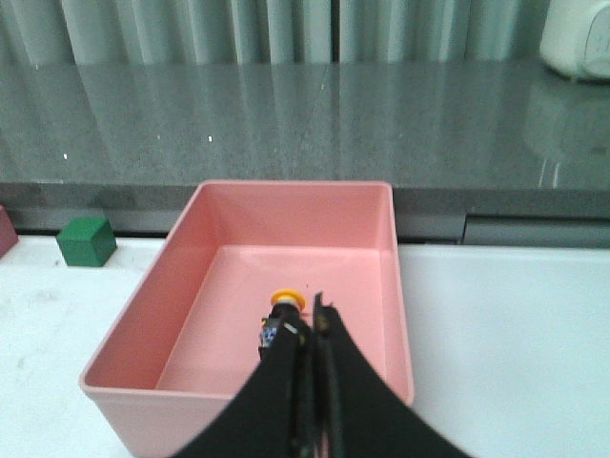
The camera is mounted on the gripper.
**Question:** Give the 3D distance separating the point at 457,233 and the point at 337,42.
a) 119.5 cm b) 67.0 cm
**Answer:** b

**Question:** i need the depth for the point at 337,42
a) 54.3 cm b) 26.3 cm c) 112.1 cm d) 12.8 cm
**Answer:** c

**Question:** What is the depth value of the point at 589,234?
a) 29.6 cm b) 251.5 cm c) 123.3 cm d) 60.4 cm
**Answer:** d

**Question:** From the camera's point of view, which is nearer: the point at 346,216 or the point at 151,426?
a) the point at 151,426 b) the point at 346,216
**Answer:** a

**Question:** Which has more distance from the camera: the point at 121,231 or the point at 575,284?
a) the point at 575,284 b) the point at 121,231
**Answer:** b

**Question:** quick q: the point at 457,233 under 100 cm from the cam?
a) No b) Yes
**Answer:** b

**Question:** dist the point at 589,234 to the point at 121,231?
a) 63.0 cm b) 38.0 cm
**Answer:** a

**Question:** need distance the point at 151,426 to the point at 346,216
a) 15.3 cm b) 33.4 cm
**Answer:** b

